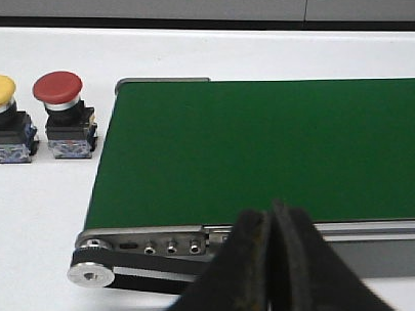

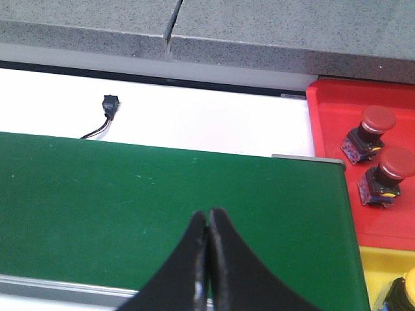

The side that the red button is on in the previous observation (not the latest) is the left.
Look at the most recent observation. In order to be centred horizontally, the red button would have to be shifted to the left.
